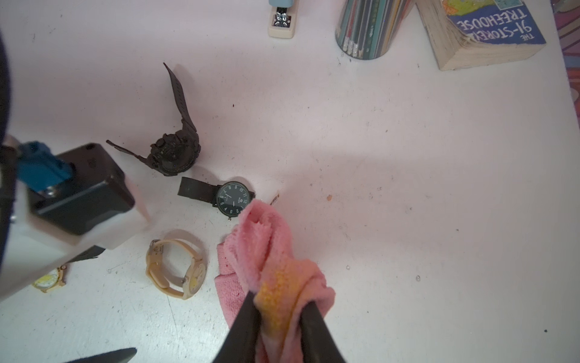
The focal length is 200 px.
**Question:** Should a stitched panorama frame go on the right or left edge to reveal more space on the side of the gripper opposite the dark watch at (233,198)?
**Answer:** Right

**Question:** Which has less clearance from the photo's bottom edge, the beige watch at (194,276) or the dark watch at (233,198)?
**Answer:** The beige watch

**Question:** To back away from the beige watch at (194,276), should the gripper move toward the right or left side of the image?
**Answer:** Right

